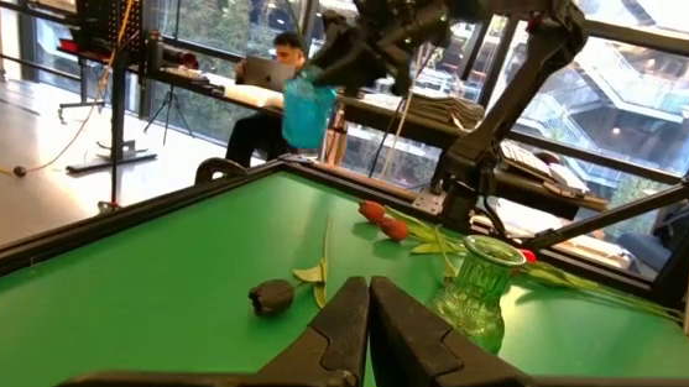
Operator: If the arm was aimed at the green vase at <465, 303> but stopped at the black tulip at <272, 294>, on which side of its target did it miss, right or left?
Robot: left
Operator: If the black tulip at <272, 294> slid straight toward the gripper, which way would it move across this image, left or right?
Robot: right
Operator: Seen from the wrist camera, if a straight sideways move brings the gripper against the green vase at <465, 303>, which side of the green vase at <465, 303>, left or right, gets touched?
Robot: left
